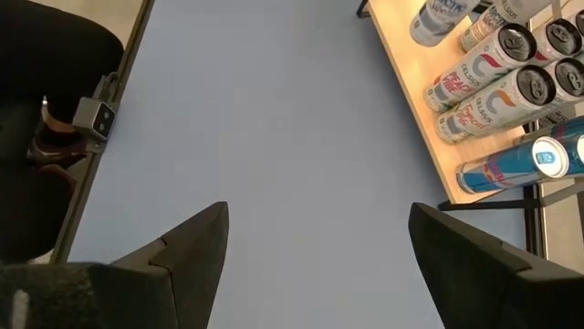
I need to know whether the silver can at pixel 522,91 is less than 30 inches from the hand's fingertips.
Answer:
Yes.
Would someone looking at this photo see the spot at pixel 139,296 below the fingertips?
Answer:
Yes.
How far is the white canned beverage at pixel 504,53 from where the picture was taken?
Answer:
About 14.0 inches.
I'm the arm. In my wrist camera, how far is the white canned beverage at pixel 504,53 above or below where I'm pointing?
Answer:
Up: 2.3 inches.
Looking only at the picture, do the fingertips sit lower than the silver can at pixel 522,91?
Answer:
Yes.
